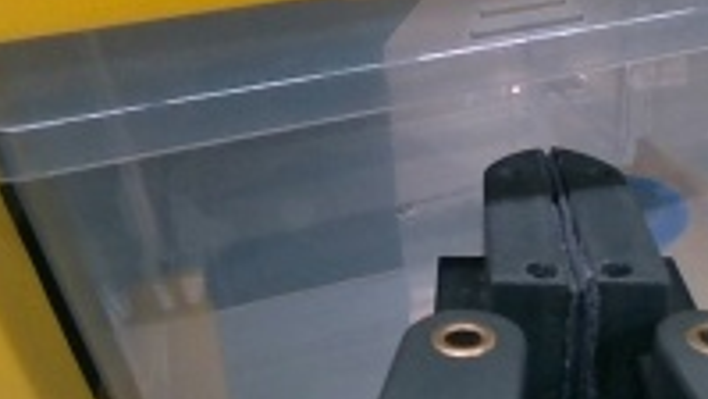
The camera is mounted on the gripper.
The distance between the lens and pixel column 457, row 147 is 0.086 m.
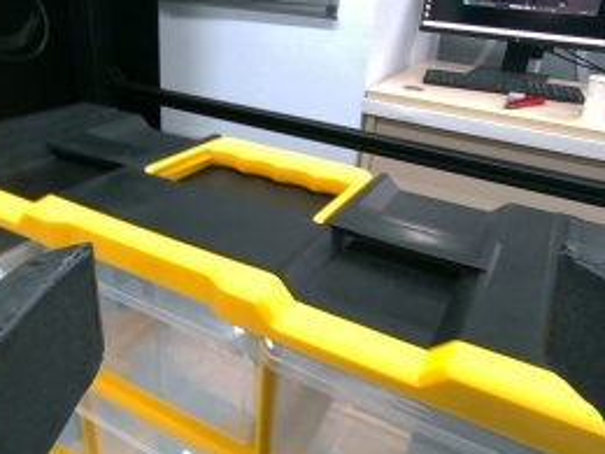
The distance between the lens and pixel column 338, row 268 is 0.213 m.
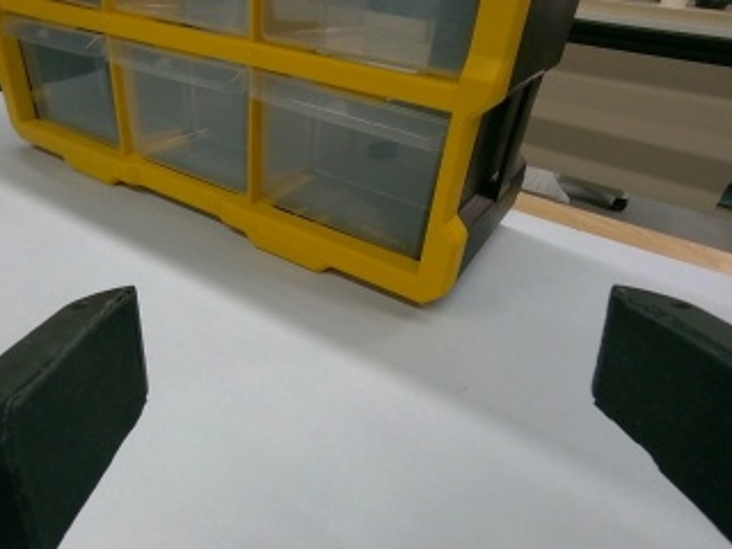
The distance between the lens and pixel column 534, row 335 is 0.271 m.
